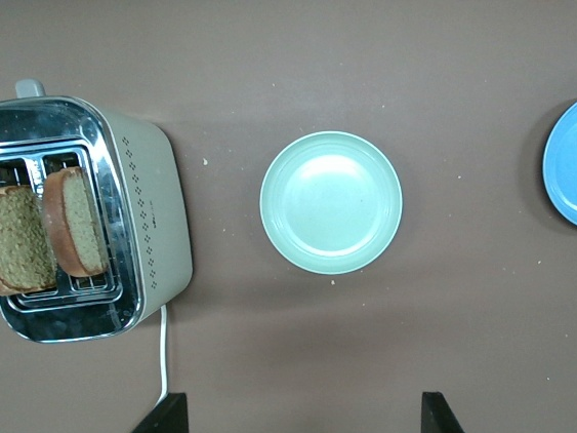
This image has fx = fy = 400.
The way the toaster at (51,133) must go, vertically in the frame, to land at the bread at (72,225) is down.
For horizontal centring in the image, the bread at (72,225) has to move to the right.
Keeping the gripper fixed, to line up with it the toaster at (51,133) would have to be pushed in this view to the right.
